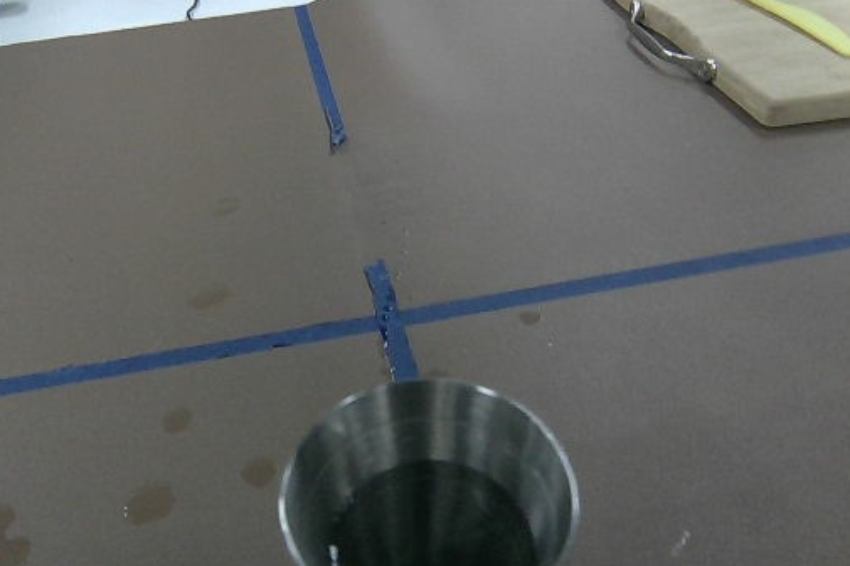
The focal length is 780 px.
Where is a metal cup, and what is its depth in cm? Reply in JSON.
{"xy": [431, 494], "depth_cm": 15.3}
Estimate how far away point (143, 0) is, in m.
1.014
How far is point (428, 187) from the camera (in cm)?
41.2
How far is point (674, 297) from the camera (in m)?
0.328
